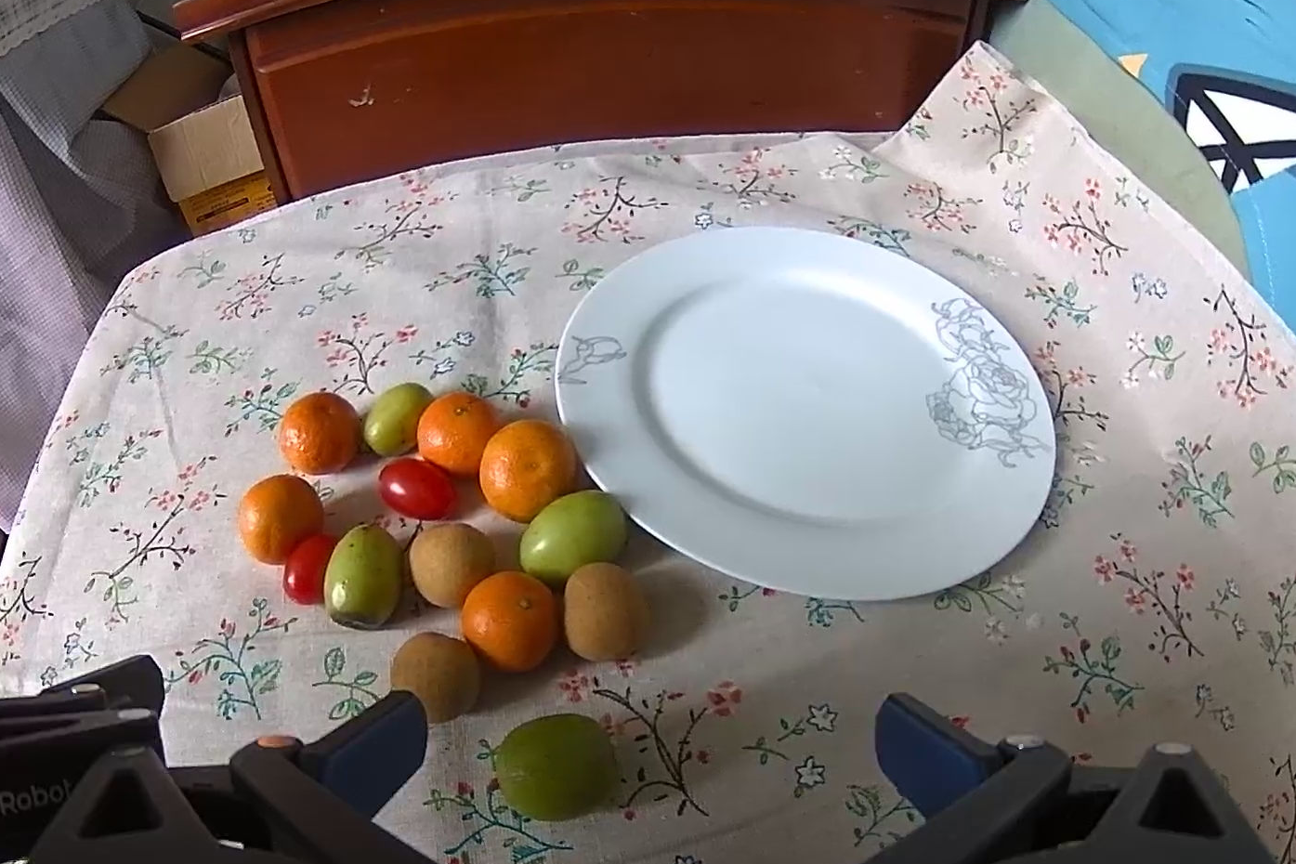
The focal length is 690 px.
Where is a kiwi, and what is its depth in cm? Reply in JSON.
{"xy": [435, 668], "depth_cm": 18.5}
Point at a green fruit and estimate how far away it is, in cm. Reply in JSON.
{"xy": [554, 765], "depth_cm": 16.9}
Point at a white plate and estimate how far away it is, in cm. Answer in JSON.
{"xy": [801, 408], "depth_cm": 26.3}
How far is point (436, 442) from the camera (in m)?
0.235
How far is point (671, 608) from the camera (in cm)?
22.0
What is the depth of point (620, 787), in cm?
18.8
